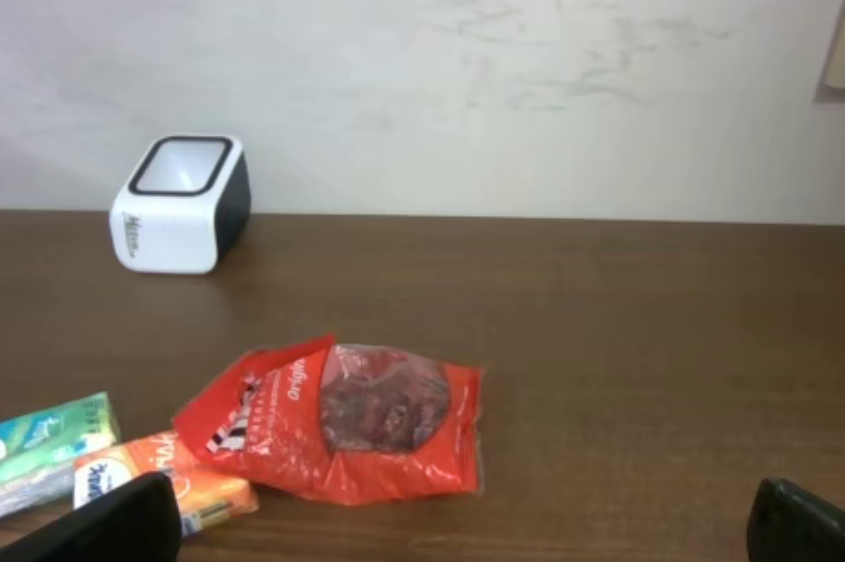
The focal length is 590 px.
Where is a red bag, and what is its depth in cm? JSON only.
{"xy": [334, 421], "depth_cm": 30.8}
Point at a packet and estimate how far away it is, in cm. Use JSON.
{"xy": [213, 493], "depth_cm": 27.9}
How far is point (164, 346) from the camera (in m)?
0.419
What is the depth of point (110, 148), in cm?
60.6
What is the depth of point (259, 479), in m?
0.285
